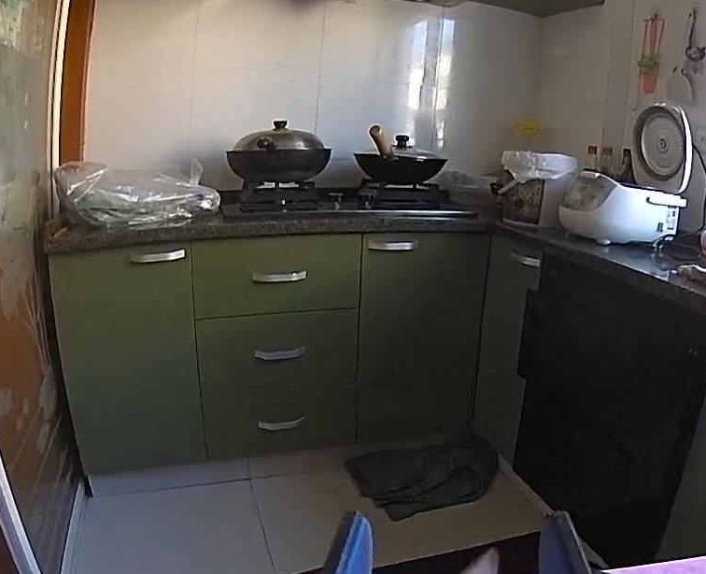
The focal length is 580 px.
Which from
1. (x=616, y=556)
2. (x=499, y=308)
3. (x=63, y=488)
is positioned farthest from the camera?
(x=499, y=308)

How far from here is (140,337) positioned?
1.511 metres

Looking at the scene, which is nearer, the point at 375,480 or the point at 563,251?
the point at 563,251

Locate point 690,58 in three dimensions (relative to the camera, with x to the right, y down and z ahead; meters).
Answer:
(1.016, -0.783, 1.504)

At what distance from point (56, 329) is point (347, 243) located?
0.848 m

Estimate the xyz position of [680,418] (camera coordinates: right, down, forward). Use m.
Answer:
(0.615, 0.234, 0.937)

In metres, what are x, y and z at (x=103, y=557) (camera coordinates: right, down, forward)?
(-0.703, 0.678, 1.319)

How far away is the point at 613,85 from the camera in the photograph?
5.946 feet

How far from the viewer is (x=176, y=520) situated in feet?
4.925

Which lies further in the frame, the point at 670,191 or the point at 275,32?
the point at 275,32

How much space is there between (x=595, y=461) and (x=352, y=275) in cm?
82.6

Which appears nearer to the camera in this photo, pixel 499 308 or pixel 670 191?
pixel 670 191

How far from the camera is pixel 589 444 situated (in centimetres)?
123.4

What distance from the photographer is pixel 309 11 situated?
6.355 ft

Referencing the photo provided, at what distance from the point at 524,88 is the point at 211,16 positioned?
125.9cm

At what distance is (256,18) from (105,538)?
1.736 m

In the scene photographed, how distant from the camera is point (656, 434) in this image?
39.55 inches

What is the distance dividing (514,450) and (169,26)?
1.833m

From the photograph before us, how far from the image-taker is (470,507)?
1.573 metres

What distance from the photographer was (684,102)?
5.081 feet

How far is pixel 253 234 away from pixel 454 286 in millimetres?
616

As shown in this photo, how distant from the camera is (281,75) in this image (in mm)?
1964

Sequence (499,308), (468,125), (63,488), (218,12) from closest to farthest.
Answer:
(63,488)
(499,308)
(218,12)
(468,125)
